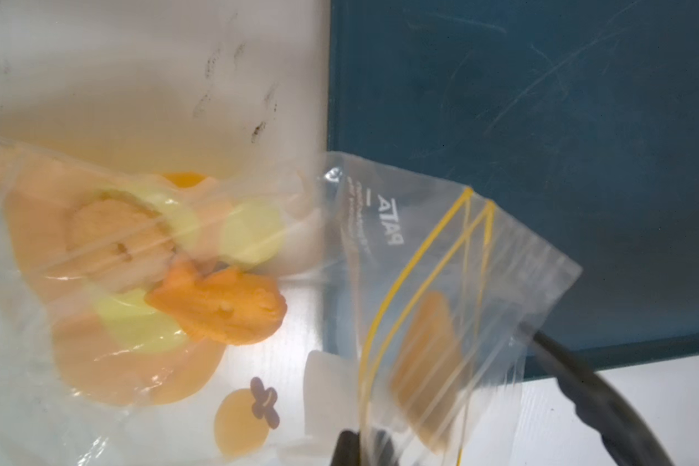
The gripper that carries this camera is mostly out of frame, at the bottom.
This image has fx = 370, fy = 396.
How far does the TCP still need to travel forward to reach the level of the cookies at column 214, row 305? roughly 7.1cm
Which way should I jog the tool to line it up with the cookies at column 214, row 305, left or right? left
